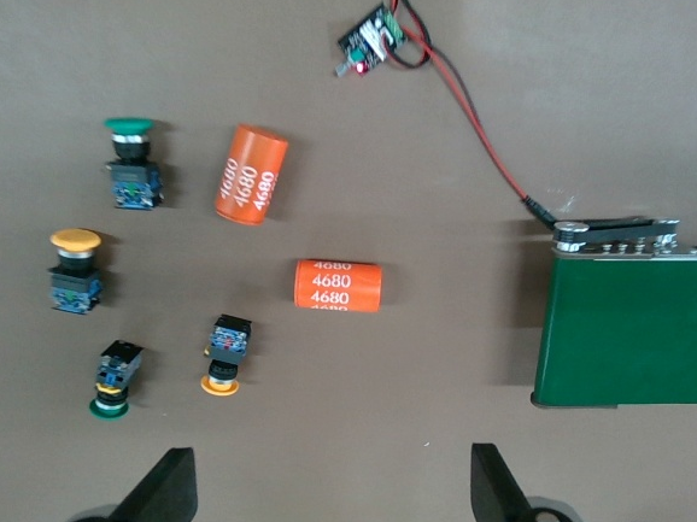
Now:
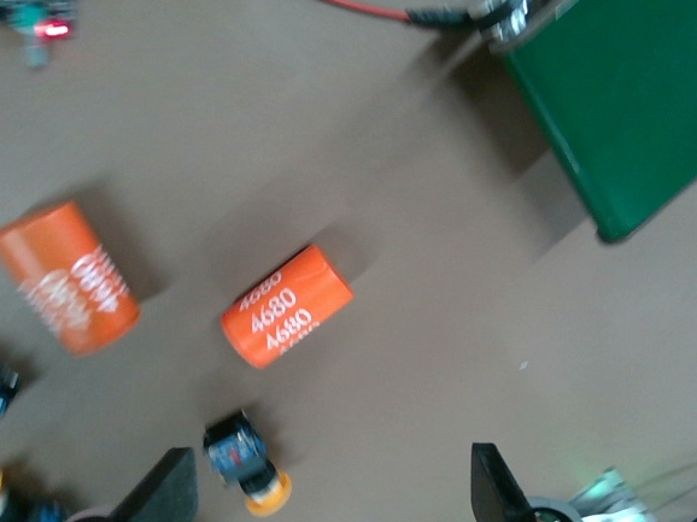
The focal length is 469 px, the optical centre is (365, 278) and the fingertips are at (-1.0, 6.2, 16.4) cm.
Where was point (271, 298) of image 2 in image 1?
[336, 273]
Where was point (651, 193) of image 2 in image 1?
[576, 394]
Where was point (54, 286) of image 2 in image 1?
[249, 174]
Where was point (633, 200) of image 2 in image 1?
[565, 391]
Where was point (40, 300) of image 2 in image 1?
[236, 174]
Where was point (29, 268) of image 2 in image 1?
[244, 156]
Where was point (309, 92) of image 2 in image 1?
[446, 191]
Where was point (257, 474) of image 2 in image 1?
[228, 365]
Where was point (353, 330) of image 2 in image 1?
[355, 332]
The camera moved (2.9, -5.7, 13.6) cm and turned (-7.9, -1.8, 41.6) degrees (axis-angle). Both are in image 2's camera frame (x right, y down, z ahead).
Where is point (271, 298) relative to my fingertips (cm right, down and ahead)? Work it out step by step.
Match in image 1: (336, 273)
Lens distortion: small
Without the rotation = (336, 273) rotated by (7.9, 1.8, -41.6) degrees = (331, 229)
Parallax in y = 229 - 298 = -69 px
Pixels from centre = 229 - 278 = -49 px
Depth = (focal length * move down - pixels from centre * move ahead) / parallax = (469 * (-5.7) - (-49) * 13.6) / (-69) = (-2673.3 - (-666.4)) / (-69) = -2006.9 / (-69) = 29.1 cm
Right of the camera = (x - centre x) * depth / focal length = (271 - 365) * 29.1 / 469 = -5.8 cm
Down from the camera = (y - centre y) * depth / focal length = (298 - 278) * 29.1 / 469 = 1.2 cm
From the fingertips = (right, down, depth) - fingertips = (-5.8, 1.2, 29.1) - (-1.0, 6.2, 16.4) = (-4.8, -5.0, 12.7) cm
Would closing now pinch that exact spot? no
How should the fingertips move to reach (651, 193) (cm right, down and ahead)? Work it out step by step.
Match in image 1: (576, 394)
Lens distortion: small
Without the rotation = (576, 394) rotated by (7.9, 1.8, -41.6) degrees = (594, 159)
Parallax in x = 594 - 651 = -57 px
Pixels from centre = 594 - 365 = 229 px
Depth = (focal length * move right - pixels from centre * move ahead) / parallax = (469 * 2.9 - 229 * 13.6) / (-57) = (1360.1 - 3114.4) / (-57) = -1754.3 / (-57) = 30.8 cm
Right of the camera ~ 19.1 cm
Down from the camera ~ -5.7 cm
From the fingertips = (right, down, depth) - fingertips = (19.1, -5.7, 30.8) - (-1.0, 6.2, 16.4) = (20.1, -11.9, 14.4) cm
Would closing now pinch that exact spot? no
